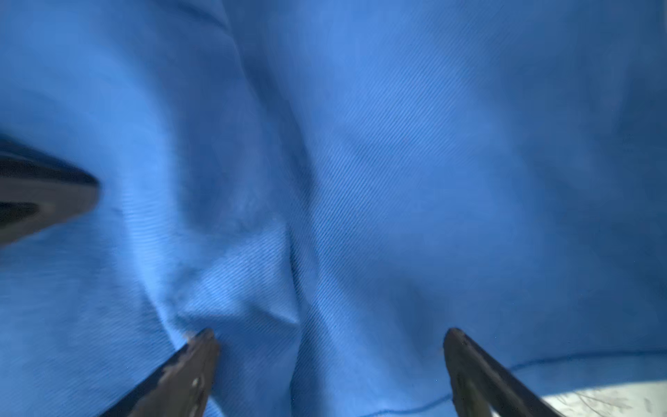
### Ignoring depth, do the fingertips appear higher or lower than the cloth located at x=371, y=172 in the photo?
lower

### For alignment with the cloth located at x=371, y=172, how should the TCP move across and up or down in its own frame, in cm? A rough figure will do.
2 cm to the right; 5 cm up

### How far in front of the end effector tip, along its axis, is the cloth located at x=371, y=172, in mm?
38 mm

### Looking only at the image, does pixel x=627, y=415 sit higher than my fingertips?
no

